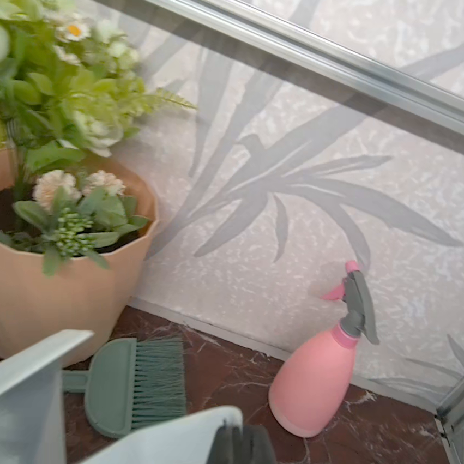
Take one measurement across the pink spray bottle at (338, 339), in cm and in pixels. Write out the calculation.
Physical size ≈ 19.9 cm
Opposite edges: (284, 427), (368, 291)
Size in pixels = √((368 − 284)² + (427 − 291)²) = 160 px
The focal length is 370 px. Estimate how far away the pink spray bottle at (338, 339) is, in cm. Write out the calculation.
Depth = focal length × physical size ÷ size in pixels = 370 × 19.9 ÷ 160 = 46.0 cm
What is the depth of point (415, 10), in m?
0.368
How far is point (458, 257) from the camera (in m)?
0.496
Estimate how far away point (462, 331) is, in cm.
55.1
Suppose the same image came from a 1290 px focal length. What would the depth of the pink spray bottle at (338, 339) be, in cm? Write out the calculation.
Depth = focal length × physical size ÷ size in pixels = 1290 × 19.9 ÷ 160 = 160.4 cm
